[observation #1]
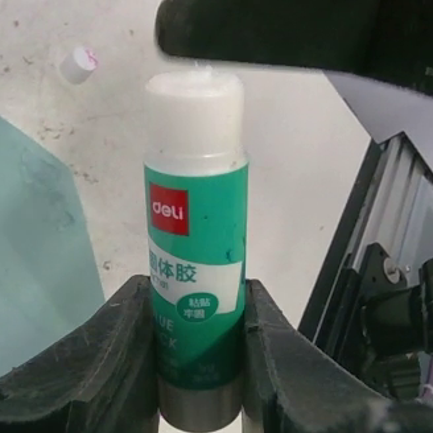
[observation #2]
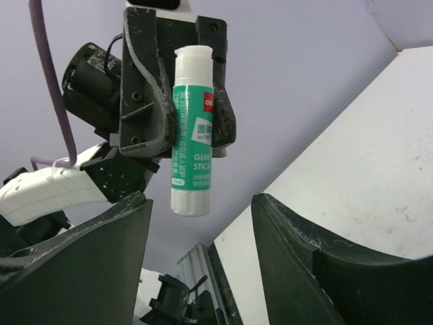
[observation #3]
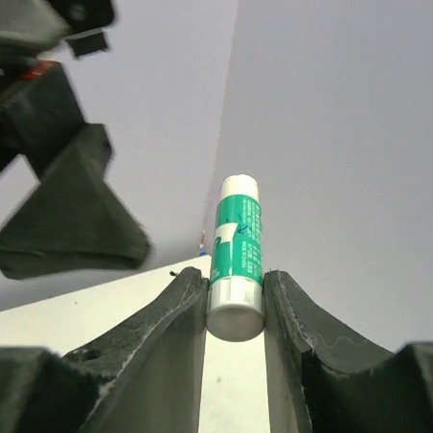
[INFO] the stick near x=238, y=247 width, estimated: 17 mm
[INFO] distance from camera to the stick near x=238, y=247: 145 mm
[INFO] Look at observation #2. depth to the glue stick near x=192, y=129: 135 mm
